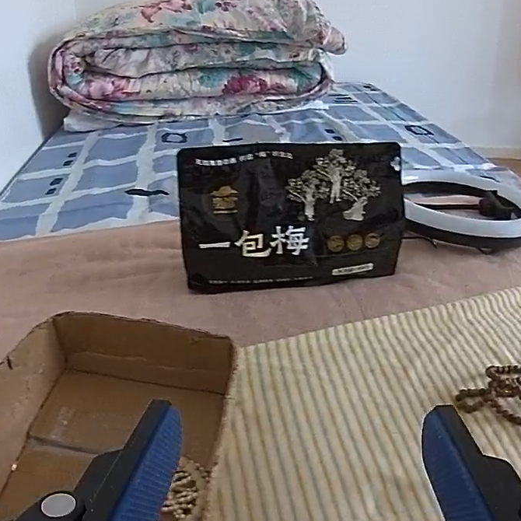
If the photo were mistakenly rotated 180 degrees and then flipped left-to-right, which side of centre would the cardboard box at x=78, y=382 be on, right or left? Return JSON. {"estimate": "left"}
To move the cardboard box at x=78, y=382 farther from the frame's centre, would a right or left pan of the camera help? Return JSON. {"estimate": "right"}
